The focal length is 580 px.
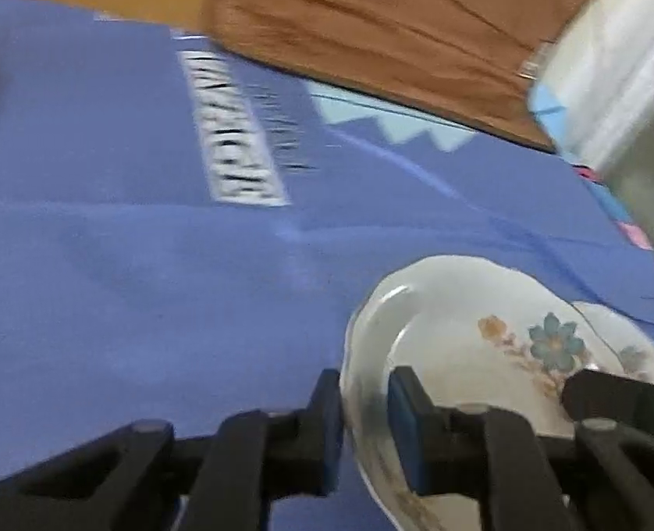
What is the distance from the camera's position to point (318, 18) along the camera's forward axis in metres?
0.464

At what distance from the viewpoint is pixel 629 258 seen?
16.31 inches

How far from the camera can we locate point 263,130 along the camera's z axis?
32.6cm

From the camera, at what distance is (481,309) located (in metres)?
0.183

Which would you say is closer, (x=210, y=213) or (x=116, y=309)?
(x=116, y=309)

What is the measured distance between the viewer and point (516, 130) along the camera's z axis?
524 mm

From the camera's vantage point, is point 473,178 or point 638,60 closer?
point 473,178

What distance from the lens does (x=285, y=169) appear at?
30.5 cm

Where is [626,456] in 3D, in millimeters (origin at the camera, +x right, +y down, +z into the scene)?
(48, 31, 81)

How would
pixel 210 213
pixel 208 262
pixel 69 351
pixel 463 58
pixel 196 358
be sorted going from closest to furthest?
pixel 69 351 → pixel 196 358 → pixel 208 262 → pixel 210 213 → pixel 463 58

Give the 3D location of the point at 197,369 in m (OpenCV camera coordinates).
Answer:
(-0.044, 0.036, 0.194)

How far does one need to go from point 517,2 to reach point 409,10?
122 millimetres

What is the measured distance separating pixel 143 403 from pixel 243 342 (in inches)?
1.88

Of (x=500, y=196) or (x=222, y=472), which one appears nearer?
(x=222, y=472)

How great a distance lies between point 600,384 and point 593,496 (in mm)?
108

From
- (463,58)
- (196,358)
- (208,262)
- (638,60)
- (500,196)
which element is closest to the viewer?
(196,358)

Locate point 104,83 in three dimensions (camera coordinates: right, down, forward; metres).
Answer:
(-0.126, -0.100, 0.297)

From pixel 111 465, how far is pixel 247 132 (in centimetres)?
25.8

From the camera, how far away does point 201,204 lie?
25.6 centimetres

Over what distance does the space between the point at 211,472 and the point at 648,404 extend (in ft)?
0.525

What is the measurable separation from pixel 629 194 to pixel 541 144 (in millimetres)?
198

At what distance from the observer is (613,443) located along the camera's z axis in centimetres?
8.4

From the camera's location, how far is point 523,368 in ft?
0.583
